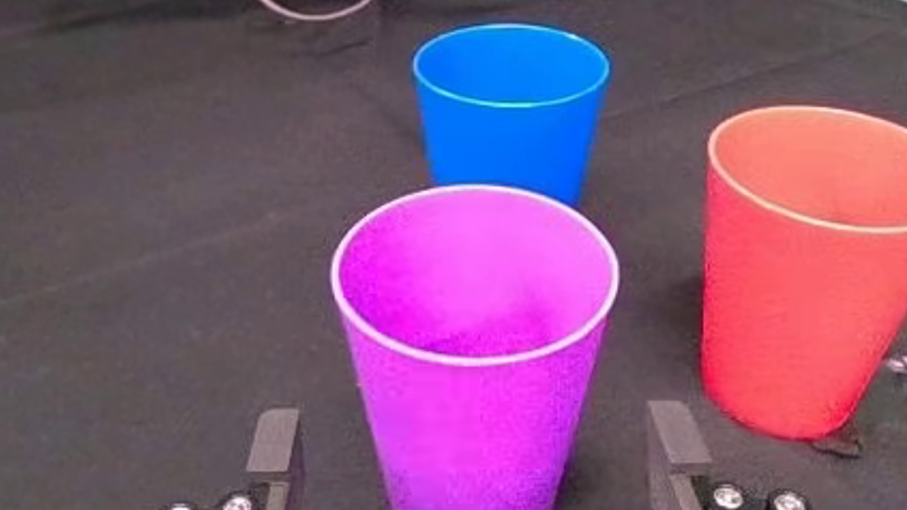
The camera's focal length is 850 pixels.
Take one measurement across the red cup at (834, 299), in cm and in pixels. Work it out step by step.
True size ≈ 9.3 cm
Opposite edges: (830, 430), (841, 109)
Apparent size = √((841 - 830)² + (430 - 109)²) = 321 px
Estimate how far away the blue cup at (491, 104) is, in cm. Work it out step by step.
True size ≈ 5.7 cm
Opposite edges: (419, 93), (594, 121)
Apparent size = √((594 - 419)² + (121 - 93)²) = 177 px
Distance = focal length · true size / apparent size = 850 · 5.7 / 177 = 27.4 cm
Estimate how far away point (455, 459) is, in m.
0.183
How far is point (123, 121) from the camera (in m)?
0.423
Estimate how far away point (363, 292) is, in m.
0.204
